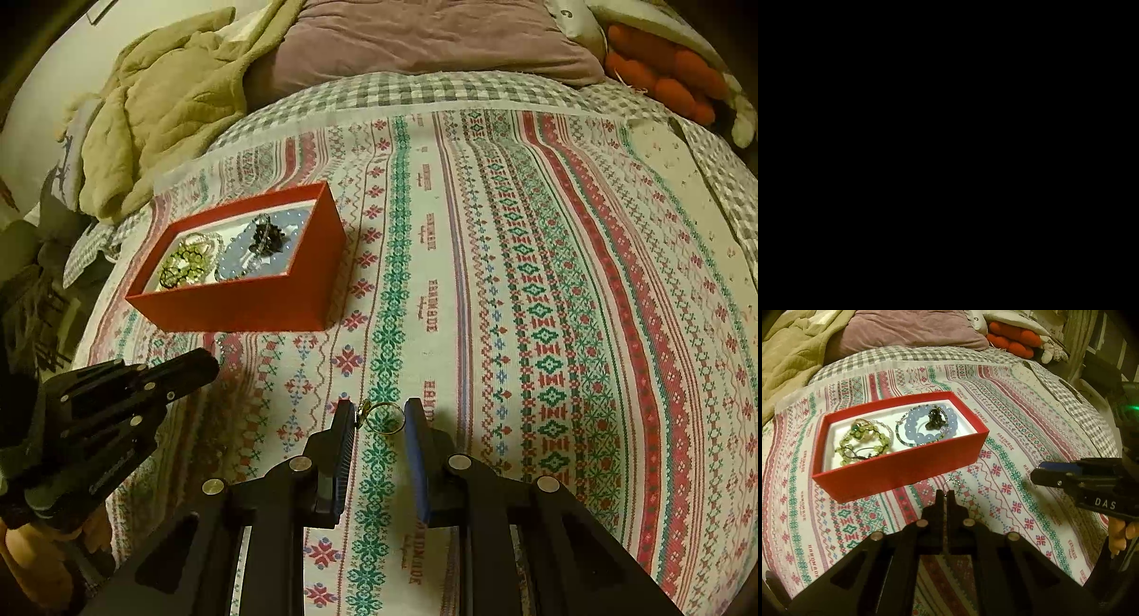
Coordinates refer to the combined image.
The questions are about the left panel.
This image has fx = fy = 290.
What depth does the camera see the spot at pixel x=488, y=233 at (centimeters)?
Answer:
19.8cm
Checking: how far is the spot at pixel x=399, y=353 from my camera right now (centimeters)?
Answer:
16.8cm
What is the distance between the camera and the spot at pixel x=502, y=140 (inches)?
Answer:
10.7in
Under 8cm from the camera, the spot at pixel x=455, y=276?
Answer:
nope
